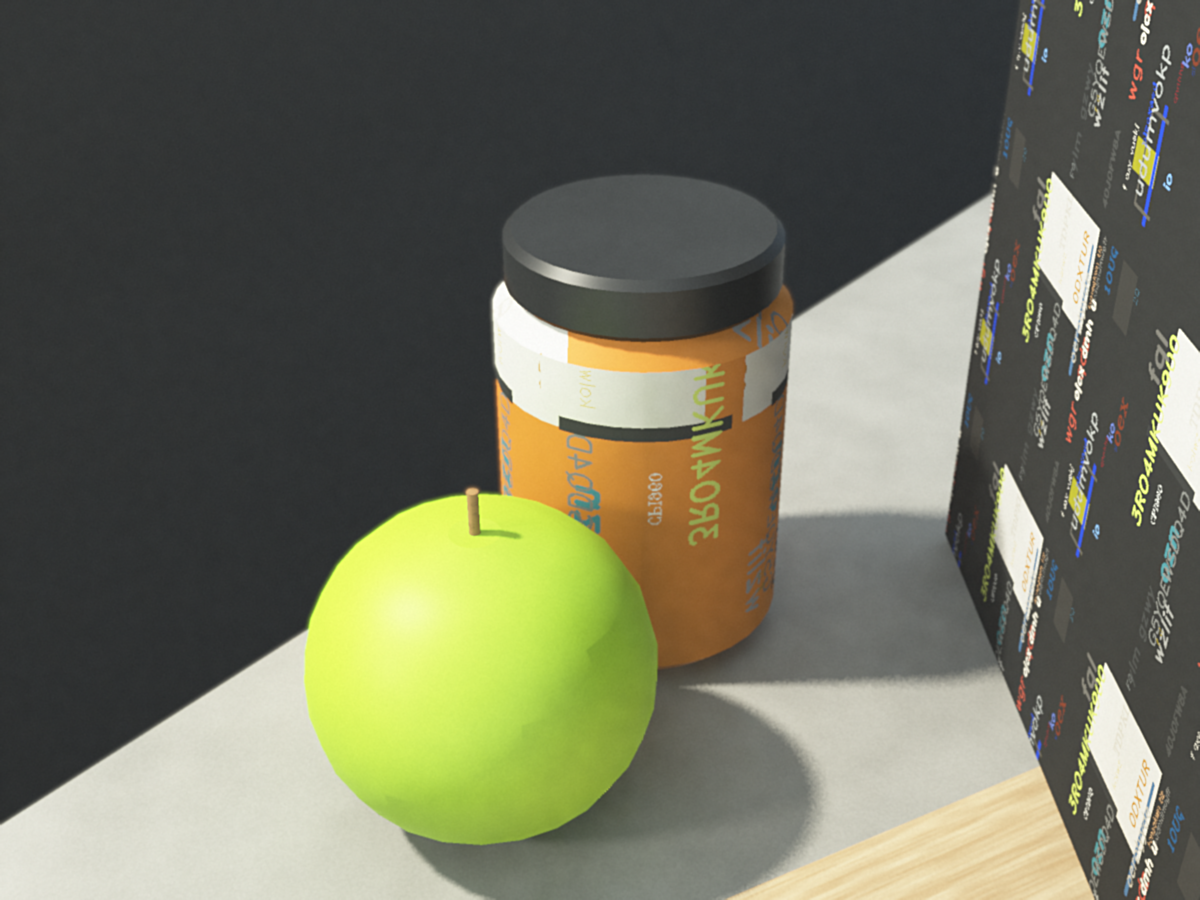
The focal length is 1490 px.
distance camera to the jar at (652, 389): 13.0 in
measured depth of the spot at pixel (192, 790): 13.6 in
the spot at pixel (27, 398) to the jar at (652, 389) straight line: 13.6 in
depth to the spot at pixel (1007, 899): 12.4 in
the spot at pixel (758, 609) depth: 15.0 in
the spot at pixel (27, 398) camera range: 22.9 in
